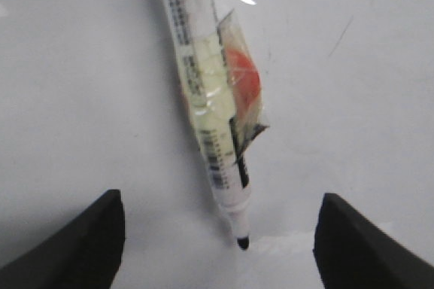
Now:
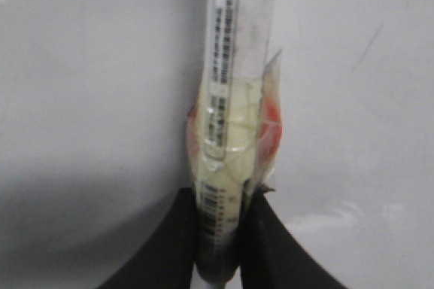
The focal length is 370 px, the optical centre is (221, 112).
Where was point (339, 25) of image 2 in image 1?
[317, 17]
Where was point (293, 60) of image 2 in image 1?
[279, 46]
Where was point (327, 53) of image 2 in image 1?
[307, 40]
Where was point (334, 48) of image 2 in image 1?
[313, 36]
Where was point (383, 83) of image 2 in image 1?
[356, 67]
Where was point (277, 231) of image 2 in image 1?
on the gripper
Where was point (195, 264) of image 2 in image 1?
on the gripper
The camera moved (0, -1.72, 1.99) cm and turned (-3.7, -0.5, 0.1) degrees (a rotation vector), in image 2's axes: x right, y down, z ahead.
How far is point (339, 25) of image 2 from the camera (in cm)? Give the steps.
Same point in image 1: (317, 17)
Lens distortion: small
Corrected for the turn = (317, 17) rotated by (3.7, 0.5, -0.1) degrees = (322, -9)
Disparity in y = -9 - 25 = -34 px
Pixels from centre = -9 - 112 = -121 px
Depth = (focal length × move down - pixels from centre × move ahead) / disparity = (370 × (-1.72) - (-121) × 1.99) / (-34) = (-636.4 - (-240.79)) / (-34) = -395.61 / (-34) = 11.6 cm
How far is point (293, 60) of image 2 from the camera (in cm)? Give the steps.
Same point in image 1: (279, 46)
Lens distortion: small
Corrected for the turn = (279, 46) rotated by (3.7, 0.5, -0.1) degrees = (283, 21)
Disparity in y = 21 - 60 = -39 px
Pixels from centre = 21 - 112 = -91 px
Depth = (focal length × move down - pixels from centre × move ahead) / disparity = (370 × (-1.72) - (-91) × 1.99) / (-39) = (-636.4 - (-181.09)) / (-39) = -455.31 / (-39) = 11.7 cm
